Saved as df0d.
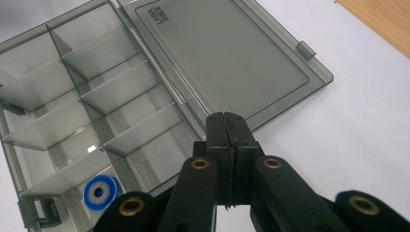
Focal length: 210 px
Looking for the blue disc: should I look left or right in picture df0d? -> left
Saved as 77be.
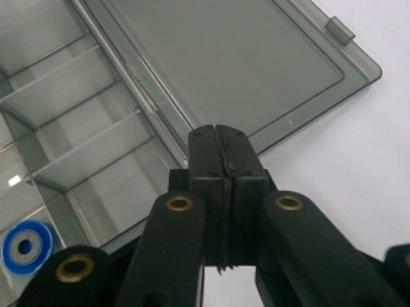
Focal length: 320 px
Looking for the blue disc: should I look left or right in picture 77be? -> left
